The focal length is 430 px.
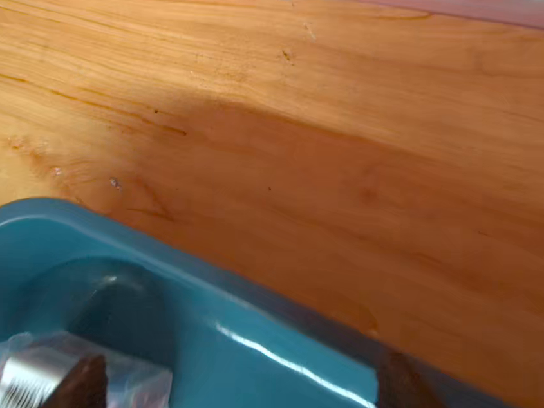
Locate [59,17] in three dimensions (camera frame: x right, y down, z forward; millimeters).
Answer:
(-146, -119, 273)

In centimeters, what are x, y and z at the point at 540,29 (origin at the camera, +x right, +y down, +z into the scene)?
(13.2, -8.1, 21.1)

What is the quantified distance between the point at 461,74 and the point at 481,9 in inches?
1.80

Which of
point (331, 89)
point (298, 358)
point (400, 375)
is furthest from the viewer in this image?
point (331, 89)

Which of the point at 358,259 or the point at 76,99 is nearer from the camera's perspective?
the point at 358,259

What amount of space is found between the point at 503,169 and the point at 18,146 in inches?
10.61

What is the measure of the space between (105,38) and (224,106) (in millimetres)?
98

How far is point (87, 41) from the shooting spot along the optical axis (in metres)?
0.264

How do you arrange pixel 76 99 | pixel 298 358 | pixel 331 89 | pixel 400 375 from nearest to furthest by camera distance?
pixel 400 375 → pixel 298 358 → pixel 331 89 → pixel 76 99

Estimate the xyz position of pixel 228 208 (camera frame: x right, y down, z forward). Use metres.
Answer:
(-0.023, 0.001, 0.223)

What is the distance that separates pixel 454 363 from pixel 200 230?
0.124 metres

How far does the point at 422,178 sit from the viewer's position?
208mm

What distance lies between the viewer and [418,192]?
207 mm

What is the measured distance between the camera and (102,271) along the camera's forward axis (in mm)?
225

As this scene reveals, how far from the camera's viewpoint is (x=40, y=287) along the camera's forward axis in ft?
0.722

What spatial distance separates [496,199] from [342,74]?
91 mm

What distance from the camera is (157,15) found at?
25.7cm

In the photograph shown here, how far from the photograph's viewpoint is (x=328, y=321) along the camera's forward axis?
13.8 cm

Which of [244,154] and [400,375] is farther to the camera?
[244,154]

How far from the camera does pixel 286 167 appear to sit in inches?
8.73

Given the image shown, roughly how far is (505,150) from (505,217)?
1.14 inches

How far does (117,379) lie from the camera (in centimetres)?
18.9
